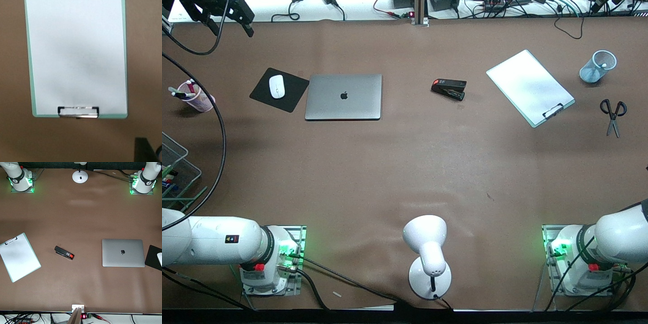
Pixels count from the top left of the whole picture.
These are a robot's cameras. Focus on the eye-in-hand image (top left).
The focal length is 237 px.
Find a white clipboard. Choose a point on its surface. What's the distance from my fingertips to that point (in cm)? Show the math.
Where the fingertips would meet: at (67, 142), depth ≈ 16.4 cm
White clipboard: at (76, 43), depth ≈ 52.4 cm
Ahead = object depth - fingertip depth = 52.4 - 16.4 = 36.0 cm
Right of the fingertips ≈ -0.3 cm
Down from the fingertips ≈ -8.9 cm
Straight-line distance = √(ahead² + right² + down²) = √(36.0² + (-0.3)² + (-8.9)²) = 37.1 cm
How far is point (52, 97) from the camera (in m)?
0.548
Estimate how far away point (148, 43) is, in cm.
50.1
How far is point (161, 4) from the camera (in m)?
0.488
